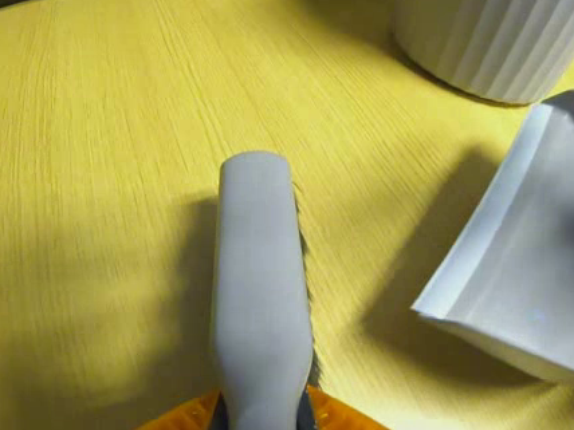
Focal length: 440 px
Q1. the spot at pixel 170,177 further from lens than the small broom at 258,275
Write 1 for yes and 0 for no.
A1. 1

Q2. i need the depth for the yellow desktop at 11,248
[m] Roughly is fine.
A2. Approximately 0.20 m.

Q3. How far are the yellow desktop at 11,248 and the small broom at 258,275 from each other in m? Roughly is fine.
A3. Approximately 0.15 m.

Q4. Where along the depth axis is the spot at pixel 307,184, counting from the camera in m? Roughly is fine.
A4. Approximately 0.25 m.

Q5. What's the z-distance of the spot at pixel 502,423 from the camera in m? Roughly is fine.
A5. Approximately 0.17 m.

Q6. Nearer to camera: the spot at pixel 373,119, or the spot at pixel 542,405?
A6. The spot at pixel 542,405.

